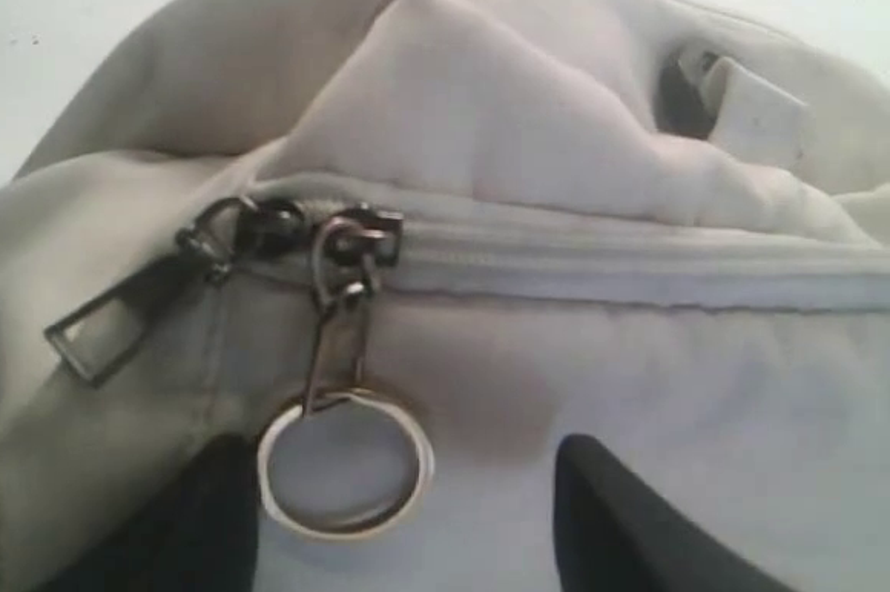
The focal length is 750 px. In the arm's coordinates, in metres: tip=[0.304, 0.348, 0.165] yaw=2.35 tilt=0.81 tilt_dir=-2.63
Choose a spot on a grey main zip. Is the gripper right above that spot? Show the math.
Grey main zip: at (97, 339)
Going straight down, the gripper lands at: (406, 506)
Error right in the image ≈ -0.049 m
Error up in the image ≈ 0.020 m
Image right, in the arm's axes = (cos(yaw), sin(yaw)) = (cos(2.35), sin(2.35)) = (-0.703, 0.711)
Image up, in the arm's axes = (-sin(yaw), cos(yaw)) = (-0.711, -0.703)
Move = error right × image right + error up × image up = -0.049 × (-0.703, 0.711) + 0.020 × (-0.711, -0.703) = (0.020, -0.049) m
Goal = tip + move = (0.304, 0.348) + (0.020, -0.049) = (0.324, 0.299) m
Length of the move = √(0.020² + (-0.049)²) = 0.053 m
Lined up (within 0.02 m)? 0.053 ≥ 0.02, so no
